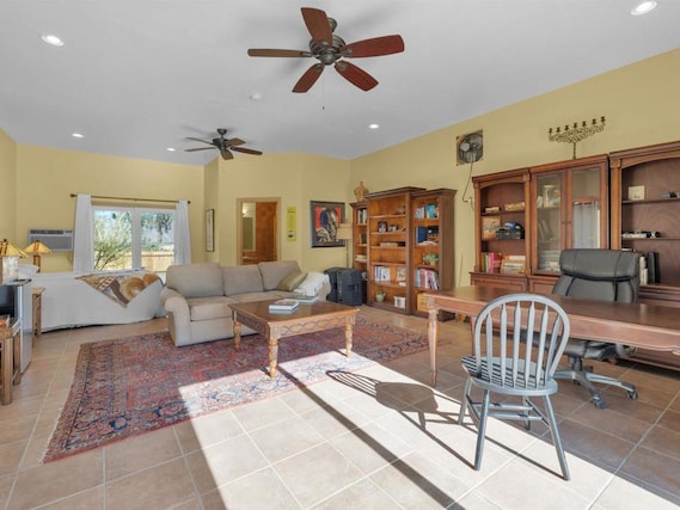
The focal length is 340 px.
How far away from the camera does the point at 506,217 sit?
4.36 metres

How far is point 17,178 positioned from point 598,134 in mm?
8436

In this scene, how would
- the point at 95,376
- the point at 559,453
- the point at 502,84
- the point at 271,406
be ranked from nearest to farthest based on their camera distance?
the point at 559,453 → the point at 271,406 → the point at 95,376 → the point at 502,84

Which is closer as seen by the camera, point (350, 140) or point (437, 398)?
point (437, 398)

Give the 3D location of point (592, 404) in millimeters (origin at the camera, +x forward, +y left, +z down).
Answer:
(2396, -1742, 1034)

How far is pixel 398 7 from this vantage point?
2537 mm

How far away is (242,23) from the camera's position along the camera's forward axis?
105 inches

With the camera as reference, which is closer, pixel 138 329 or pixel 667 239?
pixel 667 239

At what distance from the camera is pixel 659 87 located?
128 inches

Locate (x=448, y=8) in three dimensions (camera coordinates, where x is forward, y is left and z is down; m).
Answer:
(2.55, -0.80, -1.82)

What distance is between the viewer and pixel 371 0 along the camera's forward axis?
2.46m

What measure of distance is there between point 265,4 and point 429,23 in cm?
127

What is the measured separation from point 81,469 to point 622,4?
4.54 m

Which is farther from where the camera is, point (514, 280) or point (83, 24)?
point (514, 280)

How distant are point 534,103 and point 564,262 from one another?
2.30 metres

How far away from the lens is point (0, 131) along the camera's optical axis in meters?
4.90

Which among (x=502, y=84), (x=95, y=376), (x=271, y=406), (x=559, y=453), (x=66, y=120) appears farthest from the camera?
(x=66, y=120)

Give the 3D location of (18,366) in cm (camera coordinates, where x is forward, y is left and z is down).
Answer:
(271, 259, 89)

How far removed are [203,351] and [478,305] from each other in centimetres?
269

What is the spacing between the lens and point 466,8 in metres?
2.56

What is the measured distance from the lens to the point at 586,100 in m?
3.72

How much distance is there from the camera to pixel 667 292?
291 cm

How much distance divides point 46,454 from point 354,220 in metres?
5.44
